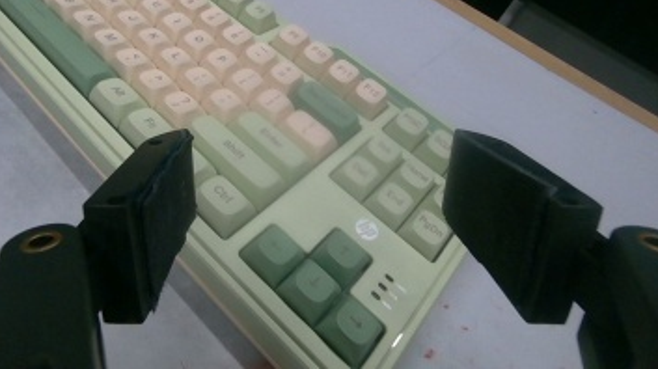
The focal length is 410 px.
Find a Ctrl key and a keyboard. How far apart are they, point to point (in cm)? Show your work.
Ctrl key: pixel (226, 209), depth: about 15.6 cm
Keyboard: pixel (148, 49), depth: about 20.8 cm
Offset in the image plane: about 8.8 cm
Depth offset = 20.8 - 15.6 = 5.2 cm
Distance = sqrt(offset in the image plane^2 + depth offset^2) = sqrt(8.8^2 + 5.2^2) = 10.2 cm
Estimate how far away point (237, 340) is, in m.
0.153
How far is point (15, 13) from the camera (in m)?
0.205
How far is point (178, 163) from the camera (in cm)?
8.7
